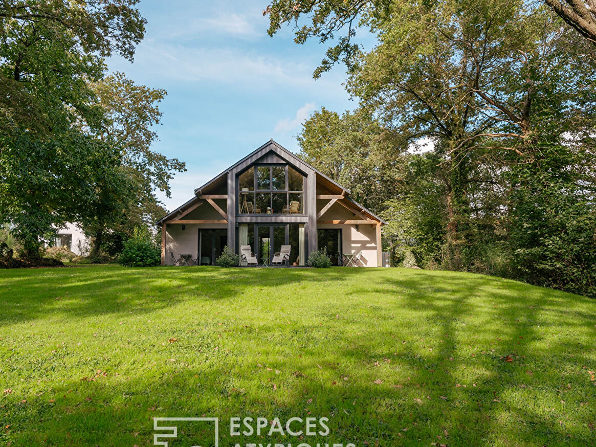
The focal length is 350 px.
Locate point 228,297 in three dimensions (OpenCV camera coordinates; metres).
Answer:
(-1.81, 1.89, 8.83)

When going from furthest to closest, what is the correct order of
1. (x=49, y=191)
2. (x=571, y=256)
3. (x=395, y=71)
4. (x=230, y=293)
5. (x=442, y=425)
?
1. (x=395, y=71)
2. (x=49, y=191)
3. (x=571, y=256)
4. (x=230, y=293)
5. (x=442, y=425)

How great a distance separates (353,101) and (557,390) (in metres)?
17.3

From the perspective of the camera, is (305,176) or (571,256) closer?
(571,256)

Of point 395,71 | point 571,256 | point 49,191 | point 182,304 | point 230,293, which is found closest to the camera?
point 182,304

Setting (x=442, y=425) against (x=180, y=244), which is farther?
(x=180, y=244)

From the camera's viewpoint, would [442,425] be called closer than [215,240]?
Yes

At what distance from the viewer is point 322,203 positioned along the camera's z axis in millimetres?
20666

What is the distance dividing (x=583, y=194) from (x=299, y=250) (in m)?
11.5

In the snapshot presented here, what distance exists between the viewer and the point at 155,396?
360 centimetres

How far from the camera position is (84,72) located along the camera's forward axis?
1569 centimetres

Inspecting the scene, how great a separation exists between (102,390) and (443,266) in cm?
1788

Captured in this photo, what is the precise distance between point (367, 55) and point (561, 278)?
13818 mm

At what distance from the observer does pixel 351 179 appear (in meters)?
27.9

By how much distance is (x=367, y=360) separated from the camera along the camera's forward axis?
5.04m

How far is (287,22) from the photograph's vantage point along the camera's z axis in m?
7.29

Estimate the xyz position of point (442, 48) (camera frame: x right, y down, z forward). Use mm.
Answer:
(6654, -8264, 16963)

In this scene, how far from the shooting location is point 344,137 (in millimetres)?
28067

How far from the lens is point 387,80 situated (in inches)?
687

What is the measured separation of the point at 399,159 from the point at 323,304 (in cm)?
1946

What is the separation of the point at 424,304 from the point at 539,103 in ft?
31.1

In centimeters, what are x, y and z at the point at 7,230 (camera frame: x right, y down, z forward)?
(-1482, 40, 1602)

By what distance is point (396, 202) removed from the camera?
916 inches
